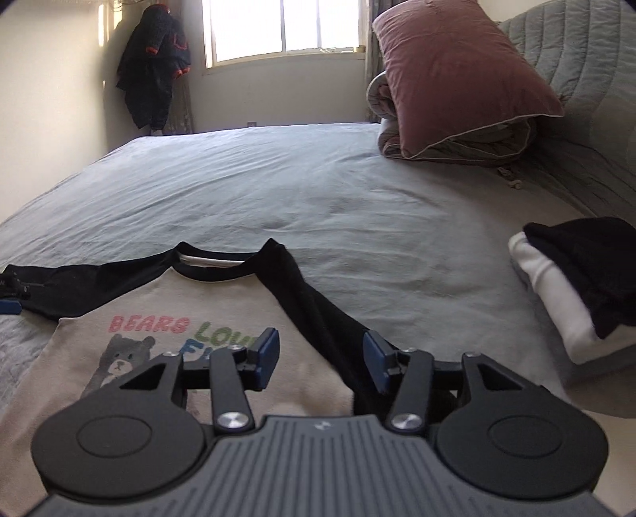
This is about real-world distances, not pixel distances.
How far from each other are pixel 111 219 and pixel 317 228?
47.5cm

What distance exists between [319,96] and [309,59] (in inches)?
13.47

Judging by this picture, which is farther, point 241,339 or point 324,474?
point 241,339

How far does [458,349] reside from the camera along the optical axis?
250mm

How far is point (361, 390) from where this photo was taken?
0.641ft

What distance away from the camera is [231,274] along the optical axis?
350 mm

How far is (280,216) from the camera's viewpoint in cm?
49.1

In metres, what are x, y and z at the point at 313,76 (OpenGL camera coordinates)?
(-0.054, 1.508, -2.037)

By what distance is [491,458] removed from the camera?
4.0cm

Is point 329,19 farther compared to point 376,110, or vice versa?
point 329,19

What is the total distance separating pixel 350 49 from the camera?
1921mm

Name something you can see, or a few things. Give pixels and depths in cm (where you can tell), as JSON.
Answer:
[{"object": "window", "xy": [284, 28]}, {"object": "raglan shirt", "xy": [159, 302], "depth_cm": 31.6}, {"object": "rolled quilt", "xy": [449, 146]}, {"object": "bed", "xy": [278, 186], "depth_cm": 61.2}]

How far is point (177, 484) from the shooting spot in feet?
0.118

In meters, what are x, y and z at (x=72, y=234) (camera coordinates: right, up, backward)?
(-0.566, 0.067, -0.497)

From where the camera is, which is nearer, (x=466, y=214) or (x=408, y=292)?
(x=408, y=292)

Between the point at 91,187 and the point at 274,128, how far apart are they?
2.832ft

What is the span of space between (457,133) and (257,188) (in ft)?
1.498

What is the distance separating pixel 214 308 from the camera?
1.005ft
